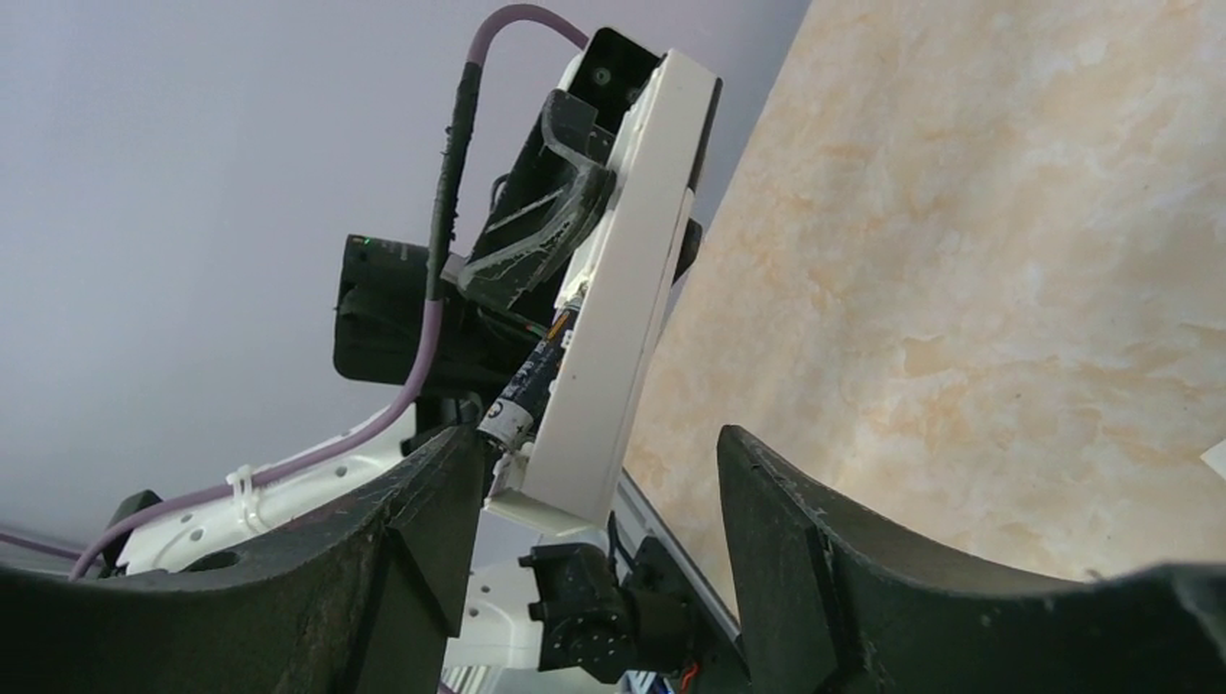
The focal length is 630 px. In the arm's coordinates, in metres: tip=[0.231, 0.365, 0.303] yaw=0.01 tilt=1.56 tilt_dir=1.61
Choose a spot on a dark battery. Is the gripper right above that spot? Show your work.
Dark battery: pixel (524, 391)
Going straight down, the gripper lands at: (596, 437)
Offset right in the image ≈ -0.006 m
Offset up in the image ≈ 0.010 m
Image right, in the arm's axes = (cos(yaw), sin(yaw)) = (cos(0.01), sin(0.01)) = (1.000, 0.010)
Image up, in the arm's axes = (-sin(yaw), cos(yaw)) = (-0.010, 1.000)
Move = offset right · image right + offset up · image up = -0.006 · (1.000, 0.010) + 0.010 · (-0.010, 1.000) = (-0.006, 0.010) m
Goal = tip + move = (0.231, 0.365) + (-0.006, 0.010) = (0.225, 0.375) m
Distance to move = √((-0.006)² + 0.010²) = 0.012 m
Lined up (within 0.02 m)? 0.012 < 0.02, so yes
